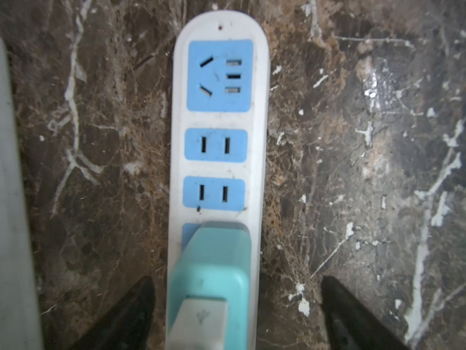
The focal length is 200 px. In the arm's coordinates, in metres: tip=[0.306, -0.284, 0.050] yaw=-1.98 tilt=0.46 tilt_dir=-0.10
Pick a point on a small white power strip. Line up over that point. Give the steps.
Small white power strip: pixel (219, 121)
Spot straight below the gripper: (247, 252)
Gap right in the image ~ -0.012 m
Gap up in the image ~ 0.075 m
Image right, in the arm's axes = (cos(yaw), sin(yaw)) = (cos(-1.98), sin(-1.98)) = (-0.398, -0.917)
Image up, in the arm's axes = (-sin(yaw), cos(yaw)) = (0.917, -0.398)
Move = gap right * image right + gap up * image up = -0.012 * (-0.398, -0.917) + 0.075 * (0.917, -0.398) = (0.074, -0.019) m
New position = tip + move = (0.306, -0.284) + (0.074, -0.019) = (0.380, -0.303) m
Distance to move = sqrt(0.074**2 + (-0.019)**2) = 0.076 m
Lined up to begin with (within 0.02 m)? 0.076 >= 0.02, so no
